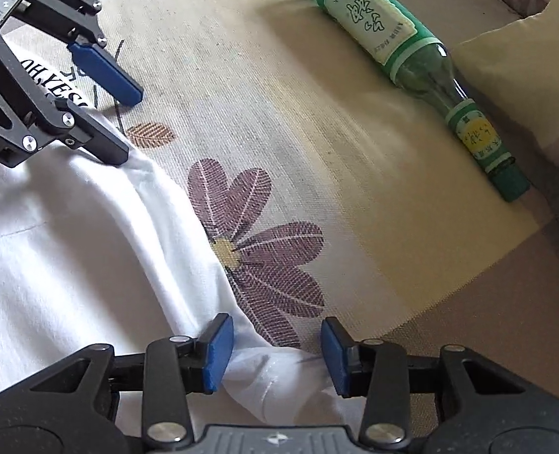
Depth of the surface at (171, 61) from the viewer? (in cm) Round it. Tell me briefly. Looks like 23 cm.
the surface at (30, 223) vs the surface at (210, 136), which is further away
Tell me briefly. I'd go with the surface at (210, 136).
the depth at the surface at (488, 178)? (in cm) Round it. Tell me briefly. Depth: 21 cm.
The surface at (494, 73) from the surface at (488, 178), distance? (in cm) Round it. Tell me briefly. That's roughly 8 cm.
What distance is the surface at (122, 161) from the camera at? (in cm) Round it. Tell me briefly. The depth is 19 cm.
How far do you reckon the surface at (30, 223) is from the surface at (122, 161)? (in cm) Round it. Tell me briefly. Estimated: 6 cm.
